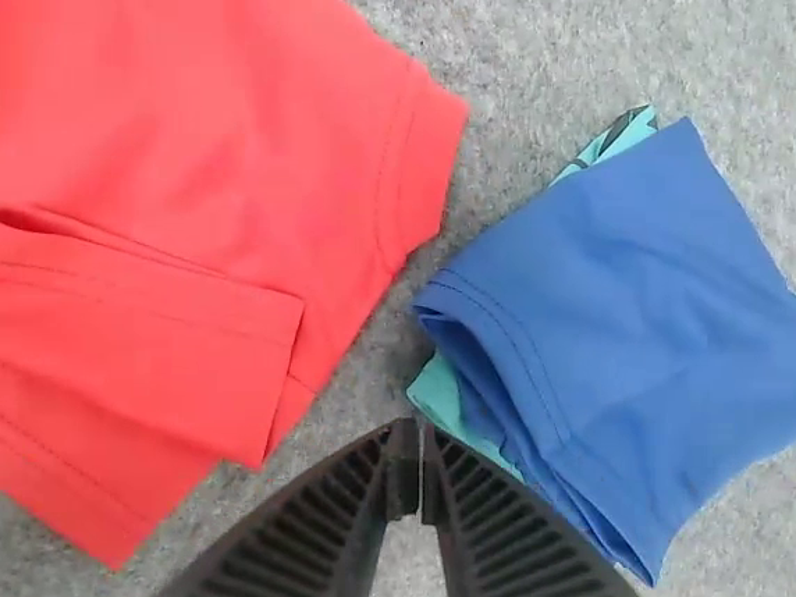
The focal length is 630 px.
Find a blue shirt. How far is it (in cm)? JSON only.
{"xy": [656, 349], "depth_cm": 26.7}
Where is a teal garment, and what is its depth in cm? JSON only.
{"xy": [613, 141], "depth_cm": 28.9}
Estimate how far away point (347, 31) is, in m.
0.239
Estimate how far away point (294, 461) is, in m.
0.243
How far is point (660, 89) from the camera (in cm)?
32.6
